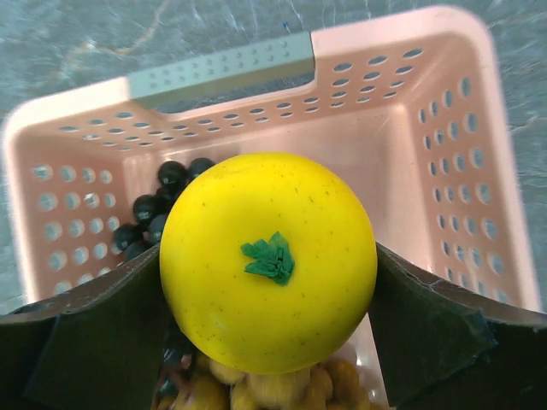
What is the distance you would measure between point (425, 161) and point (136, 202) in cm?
16.8

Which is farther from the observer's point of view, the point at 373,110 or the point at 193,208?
the point at 373,110

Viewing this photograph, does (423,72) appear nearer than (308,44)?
No

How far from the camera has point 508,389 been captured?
0.060 meters

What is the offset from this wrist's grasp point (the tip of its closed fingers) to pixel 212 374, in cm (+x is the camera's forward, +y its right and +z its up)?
(1.6, -2.9, -6.7)

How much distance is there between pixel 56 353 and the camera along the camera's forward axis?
6.3 centimetres

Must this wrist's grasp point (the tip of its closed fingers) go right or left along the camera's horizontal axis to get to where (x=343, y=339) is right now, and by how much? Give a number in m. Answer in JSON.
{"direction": "right", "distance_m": 0.024}

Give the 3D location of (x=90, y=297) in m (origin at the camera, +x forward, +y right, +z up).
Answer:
(0.083, -0.046, -0.023)

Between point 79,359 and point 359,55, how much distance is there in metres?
0.137

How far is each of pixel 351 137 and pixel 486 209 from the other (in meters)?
0.093

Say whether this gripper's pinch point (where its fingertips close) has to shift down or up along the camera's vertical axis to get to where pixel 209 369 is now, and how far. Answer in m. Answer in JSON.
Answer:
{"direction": "down", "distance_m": 0.064}

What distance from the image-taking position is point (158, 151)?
0.729 ft

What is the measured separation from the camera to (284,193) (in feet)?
0.319

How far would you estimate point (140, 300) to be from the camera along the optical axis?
102mm

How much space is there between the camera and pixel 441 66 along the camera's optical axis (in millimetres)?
144

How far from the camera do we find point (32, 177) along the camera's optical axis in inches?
6.09

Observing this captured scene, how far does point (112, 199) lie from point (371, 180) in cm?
16.3

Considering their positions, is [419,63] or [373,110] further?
[373,110]

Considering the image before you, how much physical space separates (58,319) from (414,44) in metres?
0.147

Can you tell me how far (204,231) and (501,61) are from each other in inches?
8.27

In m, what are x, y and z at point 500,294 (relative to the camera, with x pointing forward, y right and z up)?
(0.140, 0.096, -0.037)

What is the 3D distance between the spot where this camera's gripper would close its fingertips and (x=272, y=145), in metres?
0.087

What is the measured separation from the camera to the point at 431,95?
6.55 inches

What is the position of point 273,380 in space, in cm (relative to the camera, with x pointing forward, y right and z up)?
(14.0, 0.0, -7.4)

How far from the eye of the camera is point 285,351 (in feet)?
0.310

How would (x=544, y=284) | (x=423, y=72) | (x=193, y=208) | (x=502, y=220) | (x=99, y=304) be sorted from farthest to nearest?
1. (x=544, y=284)
2. (x=423, y=72)
3. (x=502, y=220)
4. (x=193, y=208)
5. (x=99, y=304)

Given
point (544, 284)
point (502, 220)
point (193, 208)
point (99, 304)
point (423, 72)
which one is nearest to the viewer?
point (99, 304)
